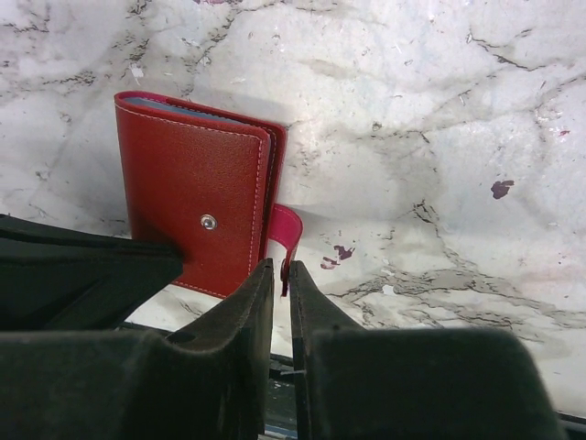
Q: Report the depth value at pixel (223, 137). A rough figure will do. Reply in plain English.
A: The distance between the lens and pixel (223, 137) is 6in.
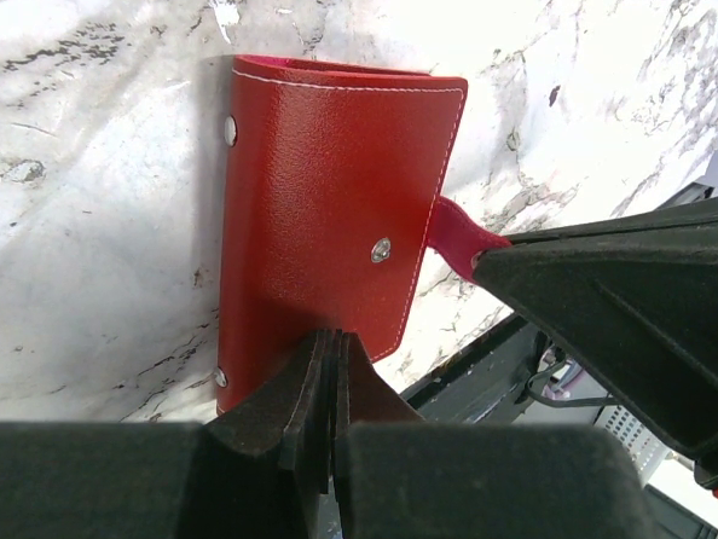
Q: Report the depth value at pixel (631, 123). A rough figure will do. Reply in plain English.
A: The distance between the lens and pixel (631, 123) is 12in.
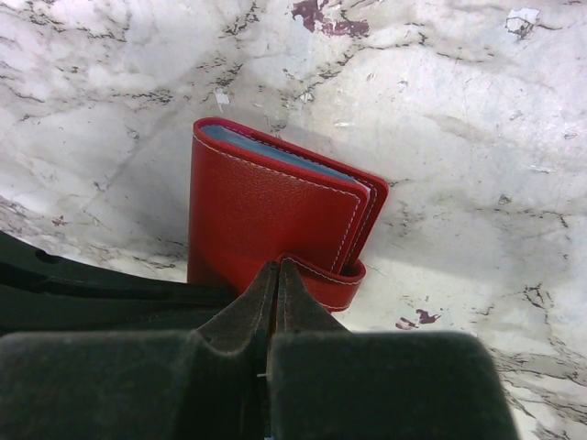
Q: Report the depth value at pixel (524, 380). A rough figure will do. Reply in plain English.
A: The distance between the lens and pixel (524, 380) is 7in.
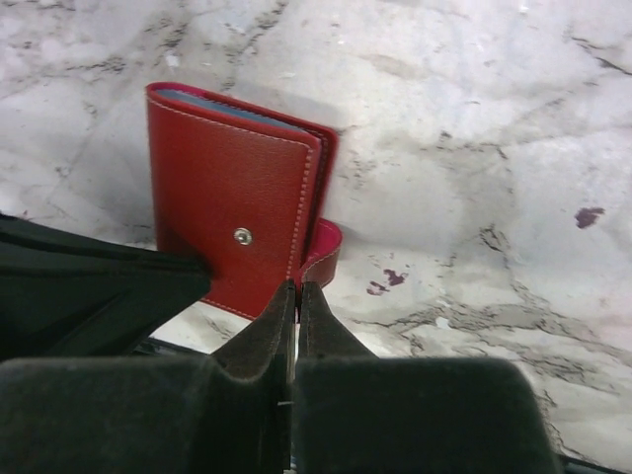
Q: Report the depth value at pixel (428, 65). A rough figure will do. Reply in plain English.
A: The distance between the lens and pixel (428, 65) is 5in.
